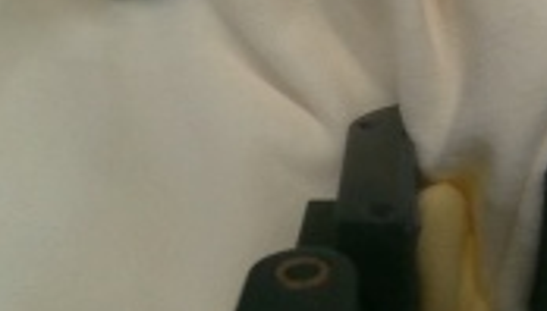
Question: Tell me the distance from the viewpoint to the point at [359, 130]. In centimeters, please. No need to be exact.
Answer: Looks like 9 centimeters.

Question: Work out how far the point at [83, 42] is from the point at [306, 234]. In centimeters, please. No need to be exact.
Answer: Around 8 centimeters.

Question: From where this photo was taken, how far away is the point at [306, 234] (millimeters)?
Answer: Its depth is about 78 millimeters.

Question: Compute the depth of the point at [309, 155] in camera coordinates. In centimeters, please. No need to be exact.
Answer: Roughly 11 centimeters.

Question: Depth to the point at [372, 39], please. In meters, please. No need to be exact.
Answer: Close to 0.09 meters.

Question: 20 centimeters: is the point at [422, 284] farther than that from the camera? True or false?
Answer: false

